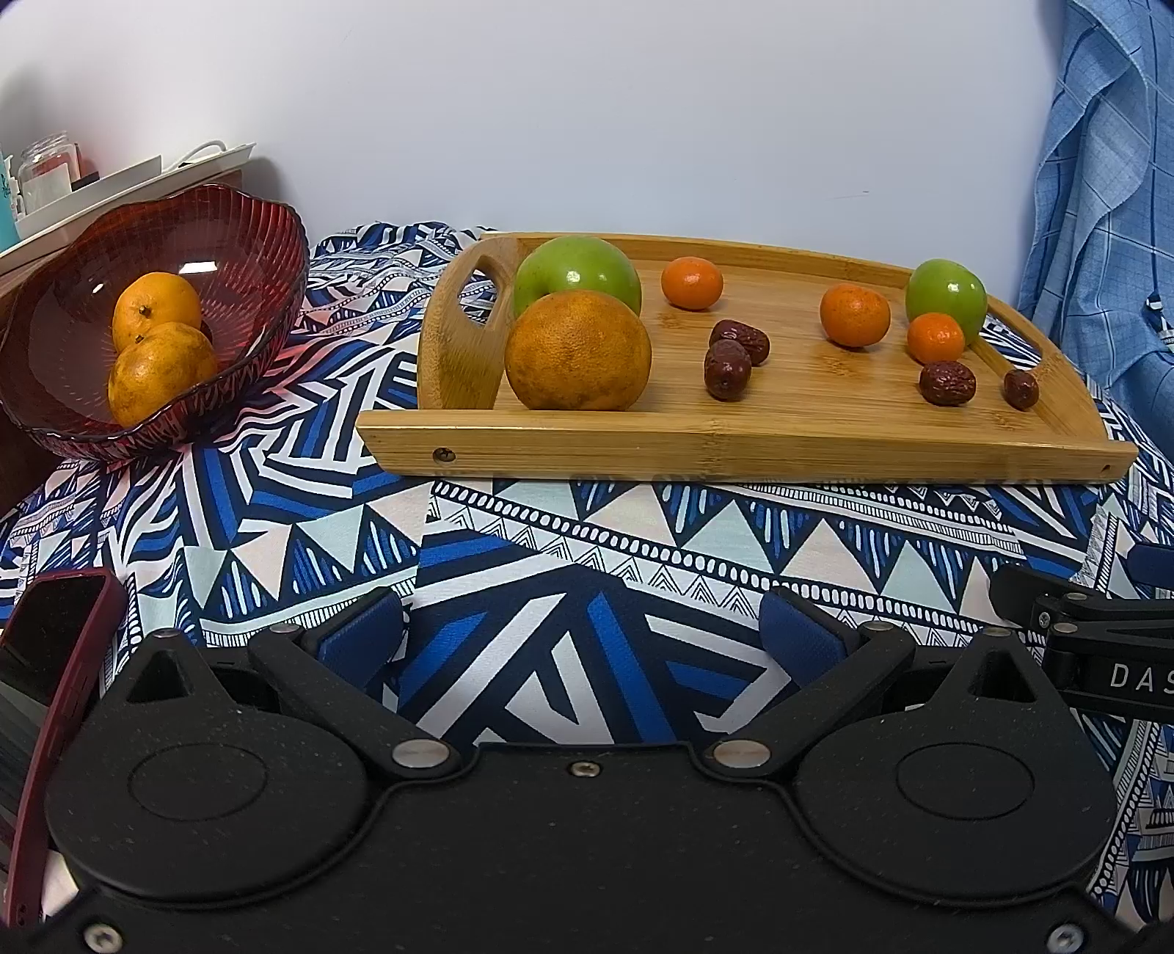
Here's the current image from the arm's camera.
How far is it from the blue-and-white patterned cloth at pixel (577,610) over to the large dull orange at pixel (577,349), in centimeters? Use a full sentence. The blue-and-white patterned cloth at pixel (577,610) and the large dull orange at pixel (577,349) are 8 centimeters apart.
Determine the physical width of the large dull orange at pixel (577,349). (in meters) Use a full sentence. The true width of the large dull orange at pixel (577,349) is 0.05 meters.
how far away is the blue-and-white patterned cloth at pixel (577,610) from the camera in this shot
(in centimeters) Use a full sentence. Seen from the camera, the blue-and-white patterned cloth at pixel (577,610) lies at a depth of 15 centimeters.
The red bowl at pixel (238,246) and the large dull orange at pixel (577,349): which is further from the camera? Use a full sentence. In this photo, of the red bowl at pixel (238,246) and the large dull orange at pixel (577,349), the more distant one is the red bowl.
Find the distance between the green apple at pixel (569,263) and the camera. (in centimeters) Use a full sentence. The camera is separated from the green apple at pixel (569,263) by 21 centimeters.
